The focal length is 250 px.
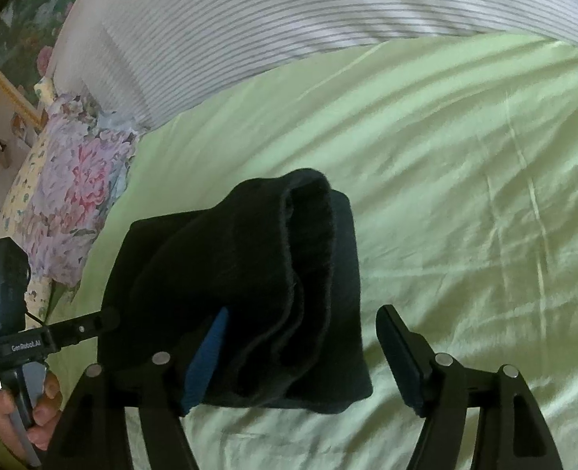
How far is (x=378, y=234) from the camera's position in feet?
0.55

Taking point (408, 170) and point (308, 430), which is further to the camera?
point (408, 170)

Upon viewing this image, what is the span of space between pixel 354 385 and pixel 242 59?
0.38 metres

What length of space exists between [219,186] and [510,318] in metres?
0.28

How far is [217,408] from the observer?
15.8cm

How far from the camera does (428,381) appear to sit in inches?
2.44

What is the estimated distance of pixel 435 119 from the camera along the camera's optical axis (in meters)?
0.17

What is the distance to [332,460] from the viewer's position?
0.11 meters

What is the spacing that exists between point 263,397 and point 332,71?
287mm

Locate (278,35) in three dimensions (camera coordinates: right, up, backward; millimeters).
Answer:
(-18, 249, -243)

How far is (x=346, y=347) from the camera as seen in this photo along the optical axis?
10.3cm

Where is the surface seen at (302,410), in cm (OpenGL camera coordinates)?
(0.7, -11.1, -13.3)

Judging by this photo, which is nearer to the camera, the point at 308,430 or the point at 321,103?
the point at 308,430

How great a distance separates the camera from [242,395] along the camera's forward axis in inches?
3.34

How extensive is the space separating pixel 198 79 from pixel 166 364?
1.300 feet

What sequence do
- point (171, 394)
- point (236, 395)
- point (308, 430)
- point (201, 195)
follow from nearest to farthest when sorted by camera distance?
point (171, 394)
point (236, 395)
point (308, 430)
point (201, 195)

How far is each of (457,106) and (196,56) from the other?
1.114 feet

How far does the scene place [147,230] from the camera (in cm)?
20.4

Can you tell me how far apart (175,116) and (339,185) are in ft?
1.24

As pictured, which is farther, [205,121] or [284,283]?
[205,121]

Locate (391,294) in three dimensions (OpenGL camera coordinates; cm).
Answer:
(6.5, -3.7, -14.7)

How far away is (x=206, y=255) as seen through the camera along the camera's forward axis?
0.12 meters

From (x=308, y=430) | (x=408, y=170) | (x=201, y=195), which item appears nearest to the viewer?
(x=308, y=430)
